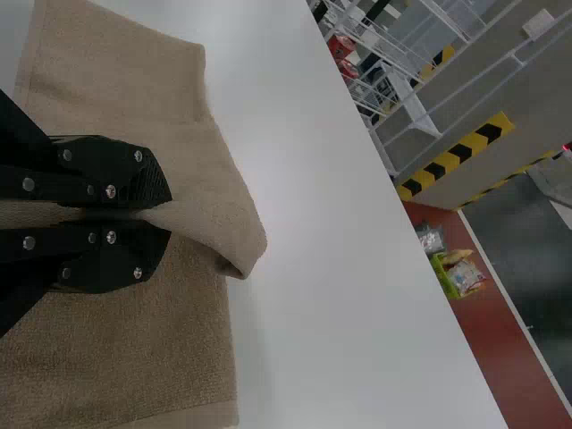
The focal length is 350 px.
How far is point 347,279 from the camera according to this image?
41.5 cm

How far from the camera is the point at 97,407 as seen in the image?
0.210 meters

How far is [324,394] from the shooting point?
31.4 centimetres

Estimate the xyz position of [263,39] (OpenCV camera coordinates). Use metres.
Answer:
(-0.049, -0.315, 0.637)

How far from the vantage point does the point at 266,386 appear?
28.8 centimetres

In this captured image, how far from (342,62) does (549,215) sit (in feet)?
15.117

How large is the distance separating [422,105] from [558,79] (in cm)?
73.7

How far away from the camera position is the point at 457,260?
1.933m

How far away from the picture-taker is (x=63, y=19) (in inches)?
13.73

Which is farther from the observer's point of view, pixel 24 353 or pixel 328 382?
pixel 328 382

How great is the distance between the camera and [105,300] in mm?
239

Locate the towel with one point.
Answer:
(219,219)

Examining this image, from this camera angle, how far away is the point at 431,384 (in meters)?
0.399

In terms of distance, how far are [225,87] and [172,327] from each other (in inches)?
13.87

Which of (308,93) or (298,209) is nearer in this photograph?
(298,209)

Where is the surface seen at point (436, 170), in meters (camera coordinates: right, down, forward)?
(0.950, -0.274, 2.277)

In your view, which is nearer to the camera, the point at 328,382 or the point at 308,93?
the point at 328,382

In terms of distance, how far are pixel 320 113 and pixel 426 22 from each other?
213.6 cm
